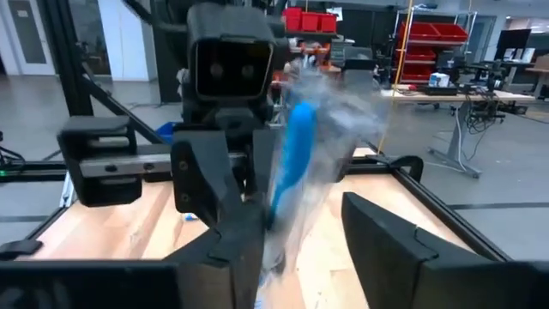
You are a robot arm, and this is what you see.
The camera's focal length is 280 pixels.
I need the actual distance from the toothbrush at pixel <290, 167> to the spot at <261, 42>, not the on-screen one.
That's roughly 9.9 cm.
Work out which of the toothbrush at pixel <290, 167> and the spot at <86, 152> is closer to the camera.
That would be the toothbrush at pixel <290, 167>.
dist the spot at <516, 243> to the spot at <449, 293>?
It's about 233.1 cm.
Tell me how much more distant the spot at <420, 39> is than the spot at <306, 31>.
The spot at <420, 39> is 217.6 cm farther back.
From this vantage point, how far off is the spot at <261, 42>?
Around 15.5 cm.
depth check: the spot at <516, 243> beyond the spot at <73, 174>? Yes or no?
Yes.
How far off is the spot at <449, 293> from whoever took this picture?
Estimated at 4.9 cm.
